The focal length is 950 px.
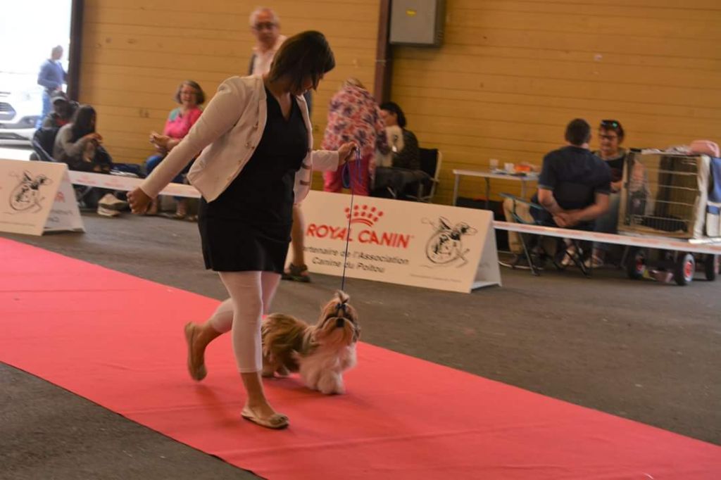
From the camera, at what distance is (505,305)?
6566 millimetres

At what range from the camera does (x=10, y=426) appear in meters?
3.18

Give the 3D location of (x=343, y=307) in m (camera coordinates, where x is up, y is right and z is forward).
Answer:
(-0.27, -0.06, 3.72)

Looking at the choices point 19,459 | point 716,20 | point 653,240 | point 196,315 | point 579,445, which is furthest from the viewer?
point 716,20

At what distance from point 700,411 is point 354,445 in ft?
5.87

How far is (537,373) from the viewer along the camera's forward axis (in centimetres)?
468

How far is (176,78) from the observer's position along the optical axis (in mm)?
12102

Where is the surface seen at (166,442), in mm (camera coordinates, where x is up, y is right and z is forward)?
(-670, -642, 3135)

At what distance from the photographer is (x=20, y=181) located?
8188 millimetres

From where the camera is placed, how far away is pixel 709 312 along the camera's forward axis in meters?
6.95

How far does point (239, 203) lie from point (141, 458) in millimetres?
903

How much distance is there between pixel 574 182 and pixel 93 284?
4.24 metres

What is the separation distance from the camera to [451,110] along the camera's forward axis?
10977mm

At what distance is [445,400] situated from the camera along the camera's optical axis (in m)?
3.98

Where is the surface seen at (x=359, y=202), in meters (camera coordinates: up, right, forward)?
(0.29, -0.01, 7.34)

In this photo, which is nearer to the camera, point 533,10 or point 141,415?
point 141,415

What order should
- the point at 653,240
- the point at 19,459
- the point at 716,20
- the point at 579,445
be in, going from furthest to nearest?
1. the point at 716,20
2. the point at 653,240
3. the point at 579,445
4. the point at 19,459

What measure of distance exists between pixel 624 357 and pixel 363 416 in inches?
84.4

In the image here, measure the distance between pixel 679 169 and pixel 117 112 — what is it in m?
7.32

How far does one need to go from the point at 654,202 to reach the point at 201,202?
599cm

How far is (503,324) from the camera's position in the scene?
5.90 m

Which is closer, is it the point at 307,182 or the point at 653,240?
the point at 307,182

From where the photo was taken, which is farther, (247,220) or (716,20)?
(716,20)
